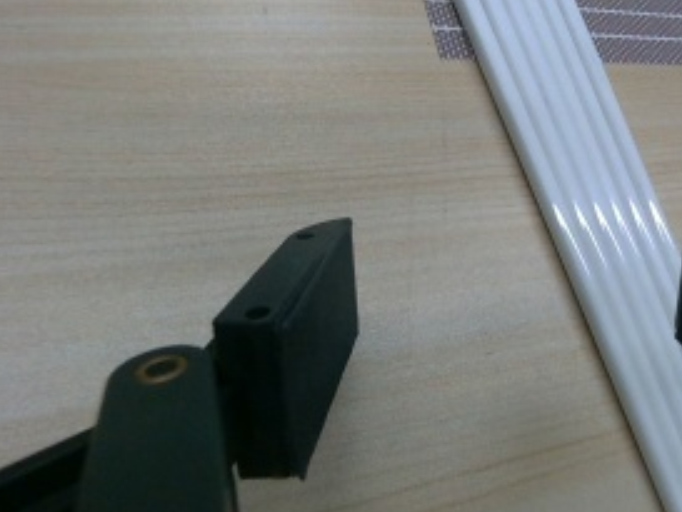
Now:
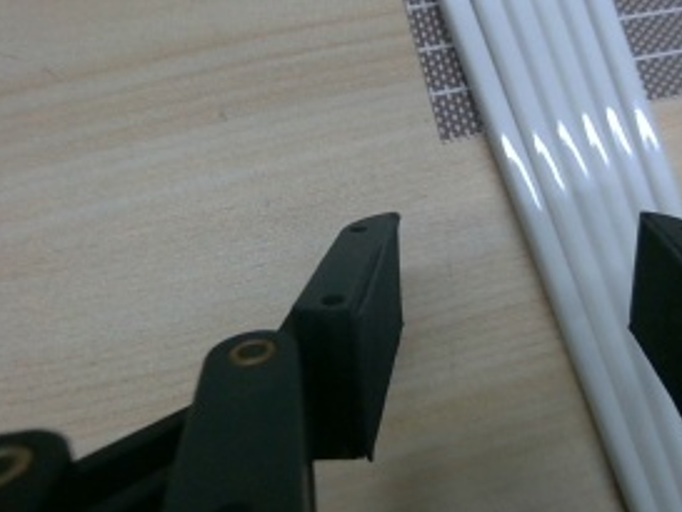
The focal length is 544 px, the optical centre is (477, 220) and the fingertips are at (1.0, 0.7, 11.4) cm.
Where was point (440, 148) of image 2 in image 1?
[439, 63]
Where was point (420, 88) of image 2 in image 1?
[424, 22]
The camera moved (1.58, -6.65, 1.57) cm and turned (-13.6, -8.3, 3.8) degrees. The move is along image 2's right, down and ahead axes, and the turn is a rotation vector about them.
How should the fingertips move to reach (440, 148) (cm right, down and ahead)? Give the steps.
Same point in image 1: (439, 63)
Lens distortion: small
With the camera's turn undone = (439, 63) rotated by (13.6, 8.3, -3.8) degrees = (502, -90)
Parallax in y = -90 − 148 = -238 px
Pixels from centre = -90 − 220 = -310 px
Depth = (focal length × move down − pixels from centre × move ahead) ÷ parallax = (544 × (-6.65) − (-310) × 1.57) ÷ (-238) = (-3617.6 − (-486.7)) ÷ (-238) = -3130.9 ÷ (-238) = 13.2 cm
Right of the camera = (x − centre x) × depth ÷ focal length = (440 − 477) × 13.2 ÷ 544 = -0.9 cm
Down from the camera = (y − centre y) × depth ÷ focal length = (148 − 220) × 13.2 ÷ 544 = -1.7 cm
Offset = (right, down, depth) − fingertips = (-0.9, -1.7, 13.2) − (1.0, 0.7, 11.4) = (-1.9, -2.4, 1.8) cm
Between the fingers? no
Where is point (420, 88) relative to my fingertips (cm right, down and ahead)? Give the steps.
Same point in image 1: (424, 22)
Lens distortion: small
With the camera's turn undone = (424, 22) rotated by (13.6, 8.3, -3.8) degrees = (482, -138)
Parallax in y = -138 − 88 = -226 px
Pixels from centre = -138 − 220 = -358 px
Depth = (focal length × move down − pixels from centre × move ahead) ÷ parallax = (544 × (-6.65) − (-358) × 1.57) ÷ (-226) = (-3617.6 − (-562.06)) ÷ (-226) = -3055.54 ÷ (-226) = 13.5 cm
Right of the camera = (x − centre x) × depth ÷ focal length = (420 − 477) × 13.5 ÷ 544 = -1.4 cm
Down from the camera = (y − centre y) × depth ÷ focal length = (88 − 220) × 13.5 ÷ 544 = -3.3 cm
Offset = (right, down, depth) − fingertips = (-1.4, -3.3, 13.5) − (1.0, 0.7, 11.4) = (-2.4, -4.0, 2.1) cm
Between the fingers? no
